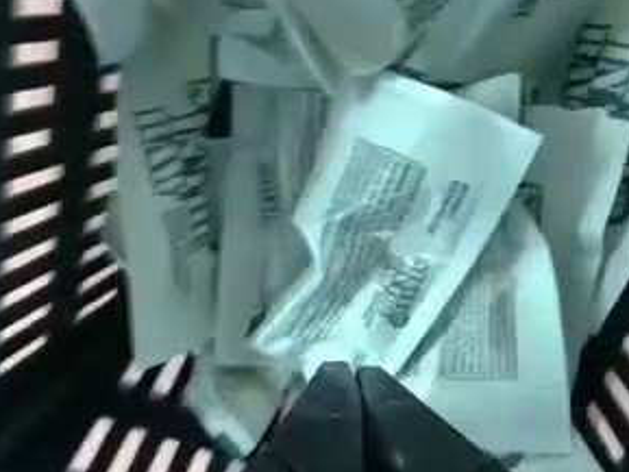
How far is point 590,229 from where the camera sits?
112mm

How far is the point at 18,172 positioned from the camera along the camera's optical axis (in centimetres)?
11.3

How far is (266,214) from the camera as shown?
0.13m

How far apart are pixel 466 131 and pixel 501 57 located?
0.01m

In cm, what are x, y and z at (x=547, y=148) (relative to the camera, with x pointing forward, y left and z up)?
(11.2, -3.6, 1.3)

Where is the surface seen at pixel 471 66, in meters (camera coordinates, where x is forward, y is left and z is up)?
(0.111, -0.024, 0.026)

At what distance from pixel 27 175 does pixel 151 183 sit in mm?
20

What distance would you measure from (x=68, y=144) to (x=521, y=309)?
0.263ft

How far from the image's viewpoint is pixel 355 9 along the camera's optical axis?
0.10 meters

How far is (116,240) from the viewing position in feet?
0.42

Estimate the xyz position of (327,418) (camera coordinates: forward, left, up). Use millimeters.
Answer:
(85, -2, -22)

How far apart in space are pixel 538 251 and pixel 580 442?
34 millimetres

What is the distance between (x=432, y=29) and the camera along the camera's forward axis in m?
0.11

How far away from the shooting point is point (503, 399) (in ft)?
0.38

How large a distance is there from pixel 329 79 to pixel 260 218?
0.03 metres

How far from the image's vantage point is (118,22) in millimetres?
105

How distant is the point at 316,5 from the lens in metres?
0.10

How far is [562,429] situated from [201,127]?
0.259ft
